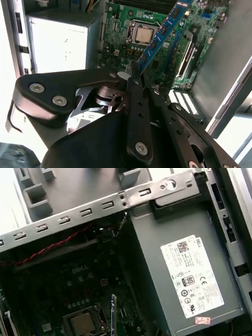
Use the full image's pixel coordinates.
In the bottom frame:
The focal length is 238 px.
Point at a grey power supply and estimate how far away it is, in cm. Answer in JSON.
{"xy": [183, 272], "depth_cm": 23.9}
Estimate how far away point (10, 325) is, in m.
0.307
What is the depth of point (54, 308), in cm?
37.7
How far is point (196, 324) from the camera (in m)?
0.239
